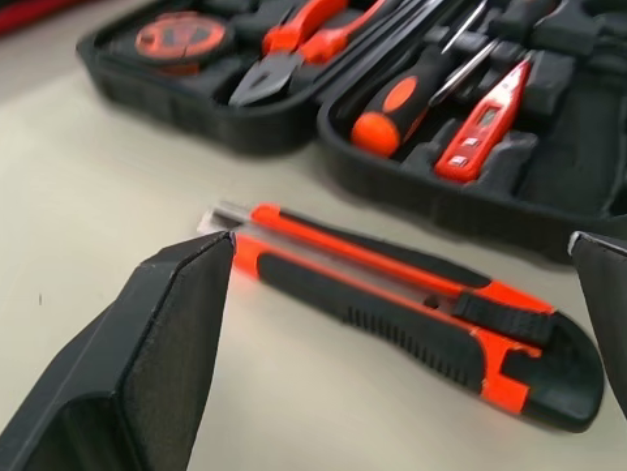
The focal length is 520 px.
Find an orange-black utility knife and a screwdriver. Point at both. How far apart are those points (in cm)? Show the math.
Orange-black utility knife: pixel (486, 335), depth ~ 15.6 cm
Screwdriver: pixel (396, 110), depth ~ 22.5 cm
Difference in the image plane ~ 8.7 cm
Depth difference = 22.5 - 15.6 = 6.9 cm
Distance = sqrt(difference in the image plane**2 + depth difference**2) = sqrt(8.7**2 + 6.9**2) = 11.1 cm
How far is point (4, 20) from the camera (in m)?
0.326
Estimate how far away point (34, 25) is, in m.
0.348
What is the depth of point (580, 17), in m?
0.301
